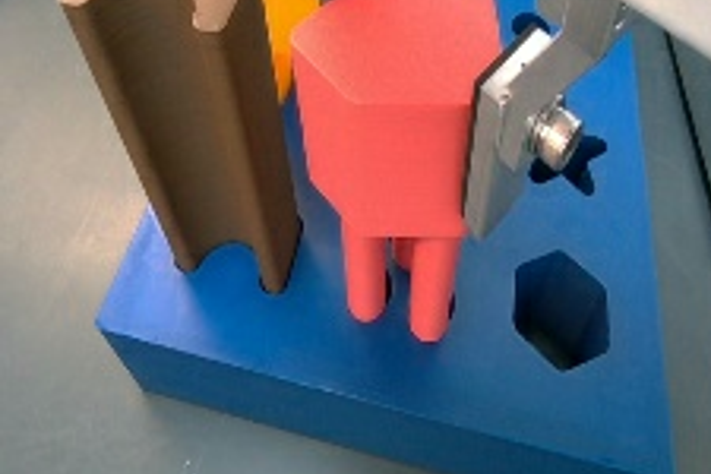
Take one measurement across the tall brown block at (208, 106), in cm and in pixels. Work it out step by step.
True span ≈ 5.2 cm
Endpoints: (114, 122), (276, 95)
Span in the image = √((276 − 114)² + (122 − 95)²) = 164 px
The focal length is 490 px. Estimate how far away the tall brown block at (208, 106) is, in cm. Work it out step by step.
Distance = focal length × true span / span in the image = 490 × 5.2 / 164 = 15.5 cm
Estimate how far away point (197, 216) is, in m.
0.20
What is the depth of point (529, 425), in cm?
18.6
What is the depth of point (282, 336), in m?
0.20
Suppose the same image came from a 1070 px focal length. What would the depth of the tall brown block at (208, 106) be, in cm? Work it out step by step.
Distance = focal length × true span / span in the image = 1070 × 5.2 / 164 = 33.9 cm
